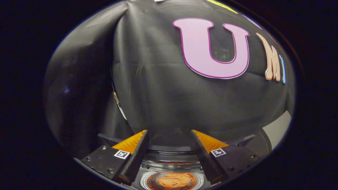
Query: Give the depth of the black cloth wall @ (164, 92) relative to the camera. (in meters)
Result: Around 0.338 m.
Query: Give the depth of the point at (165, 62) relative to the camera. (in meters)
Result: Around 0.289 m.
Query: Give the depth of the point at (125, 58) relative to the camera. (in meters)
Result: Around 0.241 m.
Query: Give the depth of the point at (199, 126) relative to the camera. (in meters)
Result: Around 0.375 m.
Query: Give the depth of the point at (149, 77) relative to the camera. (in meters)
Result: Around 0.313 m.
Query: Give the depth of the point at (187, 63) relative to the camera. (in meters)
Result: Around 0.280 m.
